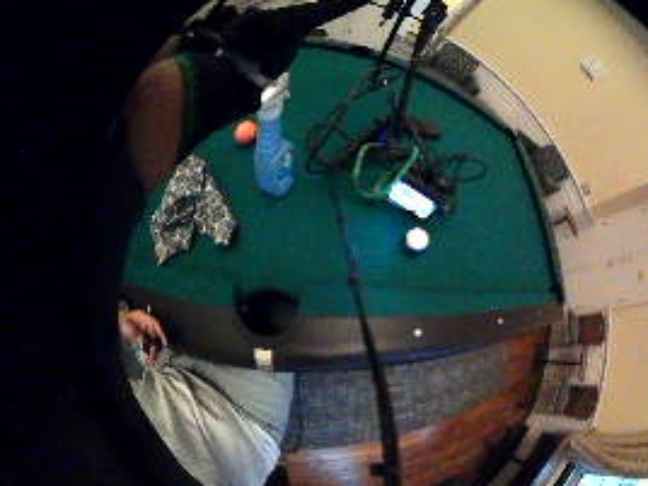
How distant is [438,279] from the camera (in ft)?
1.28

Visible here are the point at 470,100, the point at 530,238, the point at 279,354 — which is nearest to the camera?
the point at 279,354

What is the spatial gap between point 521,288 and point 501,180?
0.46 metres

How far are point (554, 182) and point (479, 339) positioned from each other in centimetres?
252.3

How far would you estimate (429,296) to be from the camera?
0.37 meters

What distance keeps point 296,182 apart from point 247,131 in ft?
0.60

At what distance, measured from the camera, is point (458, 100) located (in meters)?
0.69

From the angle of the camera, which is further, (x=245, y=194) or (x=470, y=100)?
(x=470, y=100)

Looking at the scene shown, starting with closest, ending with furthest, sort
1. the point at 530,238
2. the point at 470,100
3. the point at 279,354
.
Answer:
the point at 279,354, the point at 530,238, the point at 470,100

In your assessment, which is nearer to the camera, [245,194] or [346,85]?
[245,194]

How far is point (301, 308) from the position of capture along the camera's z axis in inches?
13.67

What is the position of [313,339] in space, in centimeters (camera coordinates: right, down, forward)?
(-2.9, 16.8, 32.9)

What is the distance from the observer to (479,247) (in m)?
0.43

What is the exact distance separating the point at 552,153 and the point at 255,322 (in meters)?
3.08

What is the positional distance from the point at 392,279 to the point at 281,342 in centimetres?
25.0

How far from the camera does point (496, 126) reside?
71.3cm

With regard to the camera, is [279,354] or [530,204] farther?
[530,204]

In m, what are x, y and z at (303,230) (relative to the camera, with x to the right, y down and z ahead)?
(-0.042, -0.024, 0.400)

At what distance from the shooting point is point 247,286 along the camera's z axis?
1.183 ft

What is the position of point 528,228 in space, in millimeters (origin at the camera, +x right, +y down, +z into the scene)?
(798, -71, 487)

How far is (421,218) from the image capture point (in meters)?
0.43

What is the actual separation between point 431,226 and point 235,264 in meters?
0.45

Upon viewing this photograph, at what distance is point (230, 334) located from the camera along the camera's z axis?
32.6 cm
